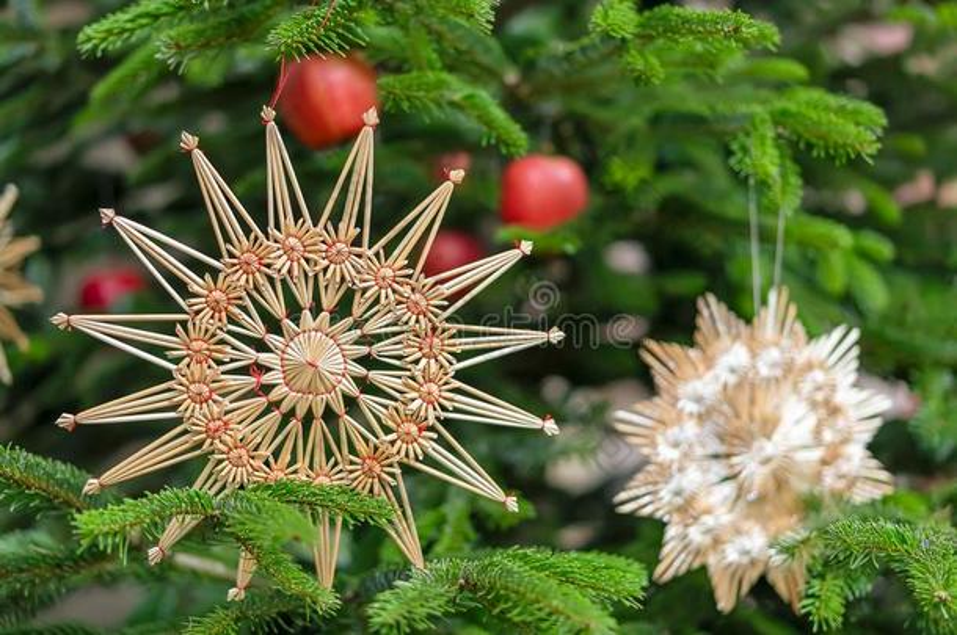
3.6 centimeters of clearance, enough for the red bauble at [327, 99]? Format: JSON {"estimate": false}
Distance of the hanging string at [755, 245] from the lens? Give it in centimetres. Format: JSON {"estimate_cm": 80.3}
